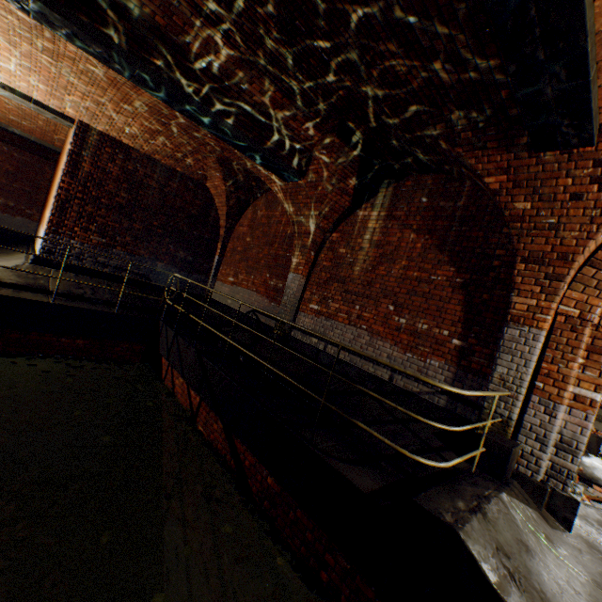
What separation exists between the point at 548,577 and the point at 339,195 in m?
6.58

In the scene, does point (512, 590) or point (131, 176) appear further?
point (131, 176)

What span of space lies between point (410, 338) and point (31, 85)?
10099 millimetres

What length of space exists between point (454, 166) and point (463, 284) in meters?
1.98

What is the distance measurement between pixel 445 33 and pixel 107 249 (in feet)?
30.9

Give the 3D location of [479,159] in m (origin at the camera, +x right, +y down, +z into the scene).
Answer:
(2.50, -1.98, 4.21)

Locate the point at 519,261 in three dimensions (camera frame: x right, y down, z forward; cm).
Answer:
(311, -55, 428)

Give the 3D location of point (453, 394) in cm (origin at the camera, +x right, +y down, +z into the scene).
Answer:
(244, 149, 480)

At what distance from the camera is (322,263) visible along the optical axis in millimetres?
7496

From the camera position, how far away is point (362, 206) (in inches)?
274

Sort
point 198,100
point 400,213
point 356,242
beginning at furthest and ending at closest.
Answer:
point 356,242 → point 400,213 → point 198,100

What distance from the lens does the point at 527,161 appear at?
386cm

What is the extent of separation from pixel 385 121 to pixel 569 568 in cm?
588

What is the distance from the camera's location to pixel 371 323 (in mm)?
6148

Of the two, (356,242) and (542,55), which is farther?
(356,242)

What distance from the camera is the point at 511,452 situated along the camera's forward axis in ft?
12.1

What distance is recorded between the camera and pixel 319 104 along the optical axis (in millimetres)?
4836

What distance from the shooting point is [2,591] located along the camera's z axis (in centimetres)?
552

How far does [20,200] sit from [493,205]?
64.7 ft

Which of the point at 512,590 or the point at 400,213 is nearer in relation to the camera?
the point at 512,590

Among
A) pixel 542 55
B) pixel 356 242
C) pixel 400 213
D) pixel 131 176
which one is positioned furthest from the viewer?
pixel 131 176

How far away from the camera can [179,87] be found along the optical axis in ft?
16.3

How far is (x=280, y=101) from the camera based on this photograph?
4938 mm
